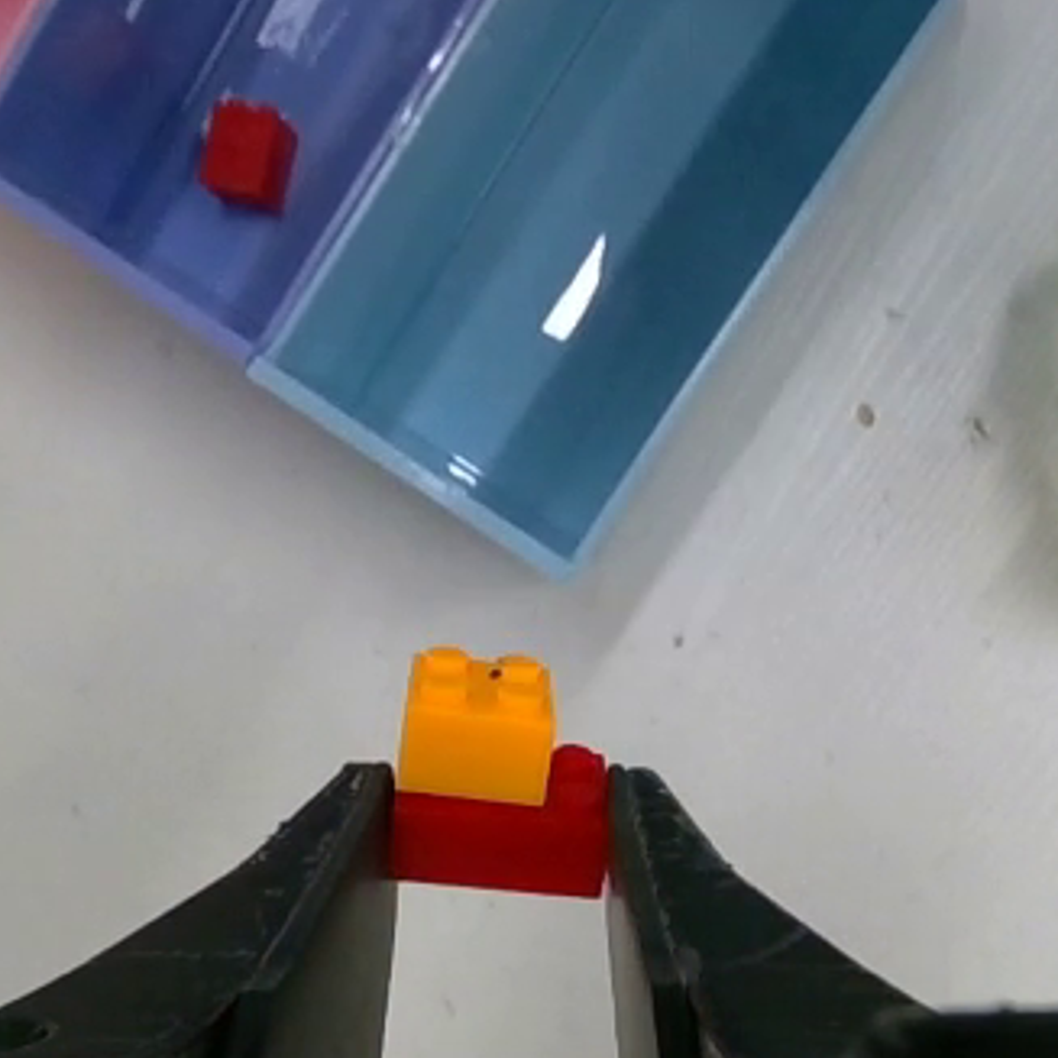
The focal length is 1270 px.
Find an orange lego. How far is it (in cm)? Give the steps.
Location: (477, 732)
Edges: (404, 716), (551, 736)
Size in pixels = √((551 - 404)² + (736 - 716)²) = 148 px
True size ≈ 1.6 cm
Depth = focal length × true size / size in pixels = 1270 × 1.6 / 148 = 13.7 cm
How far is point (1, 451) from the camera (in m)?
0.33
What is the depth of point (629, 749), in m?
0.32
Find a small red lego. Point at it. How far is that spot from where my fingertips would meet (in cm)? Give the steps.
Where the fingertips would meet: pixel (496, 793), depth ≈ 14.9 cm
Small red lego: pixel (247, 160), depth ≈ 29.6 cm
Forward = object depth - fingertip depth = 29.6 - 14.9 = 14.7 cm
Right of the fingertips ≈ -6.4 cm
Down from the fingertips ≈ -13.2 cm
Straight-line distance = √(forward² + right² + down²) = √(14.7² + (-6.4)² + (-13.2)²) = 20.8 cm
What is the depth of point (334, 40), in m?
0.30
